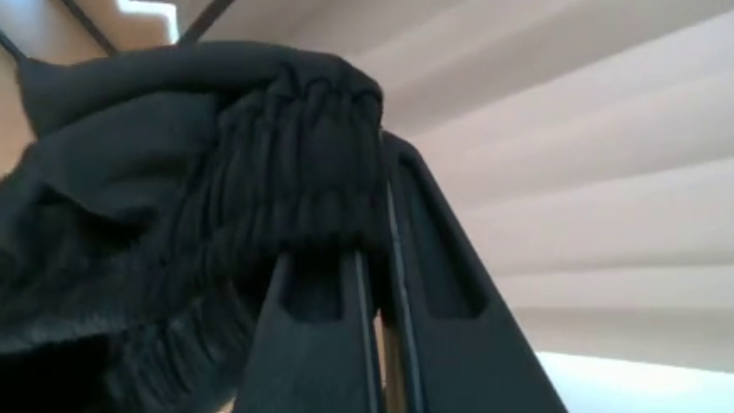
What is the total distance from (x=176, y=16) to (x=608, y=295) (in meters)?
1.12

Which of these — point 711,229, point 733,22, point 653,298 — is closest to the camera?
point 733,22

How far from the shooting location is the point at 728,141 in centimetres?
72.4

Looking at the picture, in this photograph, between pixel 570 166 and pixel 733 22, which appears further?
pixel 570 166

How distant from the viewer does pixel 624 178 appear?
33.35 inches

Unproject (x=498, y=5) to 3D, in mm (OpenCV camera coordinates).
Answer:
(174, -269, 738)

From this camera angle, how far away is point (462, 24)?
78.8cm

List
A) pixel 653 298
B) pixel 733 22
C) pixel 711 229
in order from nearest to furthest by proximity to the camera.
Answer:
1. pixel 733 22
2. pixel 711 229
3. pixel 653 298

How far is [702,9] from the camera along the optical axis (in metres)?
0.62

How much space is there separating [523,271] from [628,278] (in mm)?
205

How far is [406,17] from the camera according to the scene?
83.2 centimetres

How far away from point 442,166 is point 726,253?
0.45 meters

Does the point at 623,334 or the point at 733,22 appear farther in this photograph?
the point at 623,334

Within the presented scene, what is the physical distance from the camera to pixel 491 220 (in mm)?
1093

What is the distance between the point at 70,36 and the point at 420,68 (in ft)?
2.57

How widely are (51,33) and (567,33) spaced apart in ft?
3.35

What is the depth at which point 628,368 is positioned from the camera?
1.13m

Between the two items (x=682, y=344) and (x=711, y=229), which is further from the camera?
(x=682, y=344)

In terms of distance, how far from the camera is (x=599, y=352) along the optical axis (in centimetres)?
116.7

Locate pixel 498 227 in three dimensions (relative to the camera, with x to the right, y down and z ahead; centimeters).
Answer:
(25.1, 4.0, 110.0)

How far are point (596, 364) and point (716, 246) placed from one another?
0.41 meters

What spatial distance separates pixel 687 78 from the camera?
26.98 inches

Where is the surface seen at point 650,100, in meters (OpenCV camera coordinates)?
(0.364, -0.137, 0.733)
